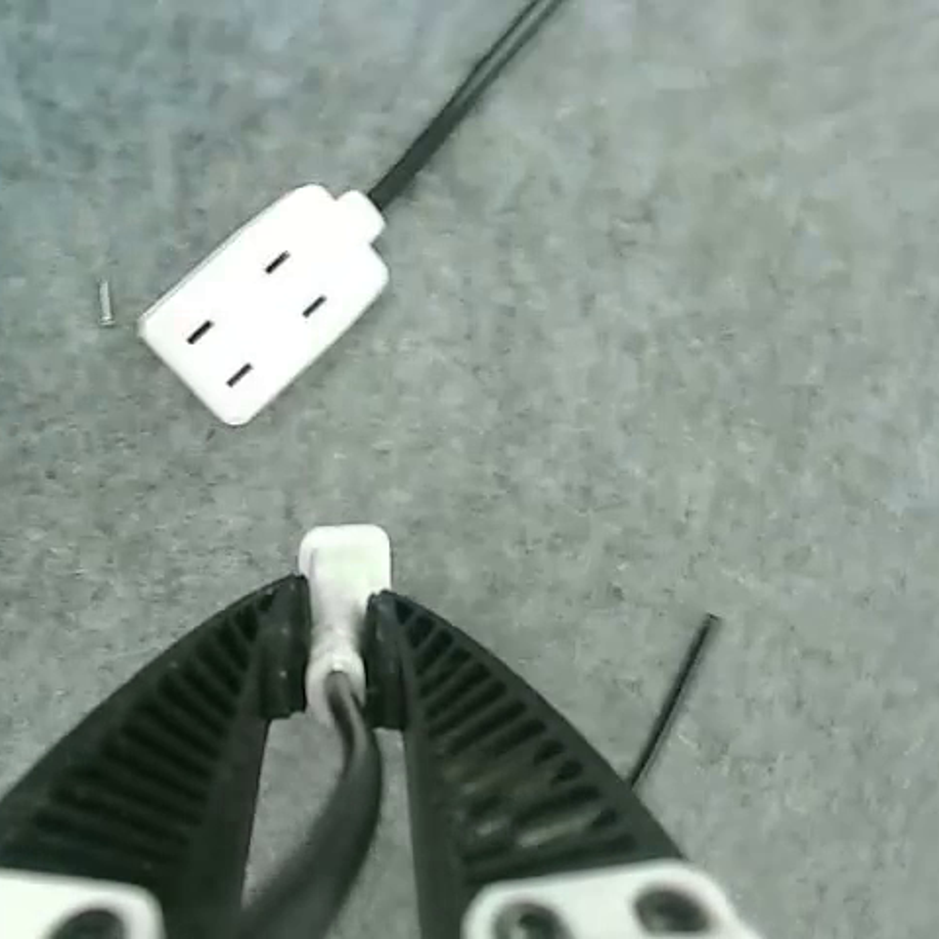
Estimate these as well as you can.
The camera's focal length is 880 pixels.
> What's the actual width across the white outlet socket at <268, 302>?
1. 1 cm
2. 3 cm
2
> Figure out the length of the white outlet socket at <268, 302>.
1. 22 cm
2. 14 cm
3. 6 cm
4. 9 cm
3
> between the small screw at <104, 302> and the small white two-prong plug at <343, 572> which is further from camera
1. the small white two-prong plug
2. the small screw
2
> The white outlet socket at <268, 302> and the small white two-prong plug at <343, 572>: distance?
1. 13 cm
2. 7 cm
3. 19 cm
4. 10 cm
2
